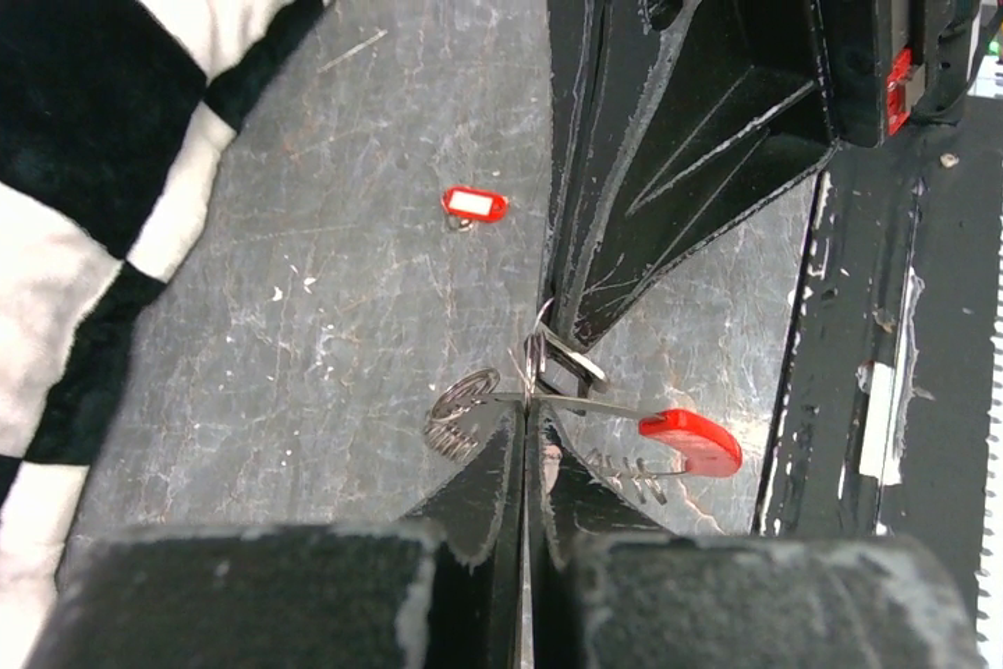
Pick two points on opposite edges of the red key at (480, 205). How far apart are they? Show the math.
Physical size ~ 4.8 cm
Edge pixels: (443, 198), (506, 211)
Apparent size = sqrt((506 - 443)**2 + (211 - 198)**2) = 64 px
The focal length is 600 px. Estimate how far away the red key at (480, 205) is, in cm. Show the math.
Depth = focal length * physical size / apparent size = 600 * 4.8 / 64 = 45.0 cm
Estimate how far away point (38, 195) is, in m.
0.35
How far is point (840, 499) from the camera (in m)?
0.34
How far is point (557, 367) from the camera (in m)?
0.15
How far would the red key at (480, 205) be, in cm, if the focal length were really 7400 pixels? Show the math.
Depth = focal length * physical size / apparent size = 7400 * 4.8 / 64 = 555.0 cm
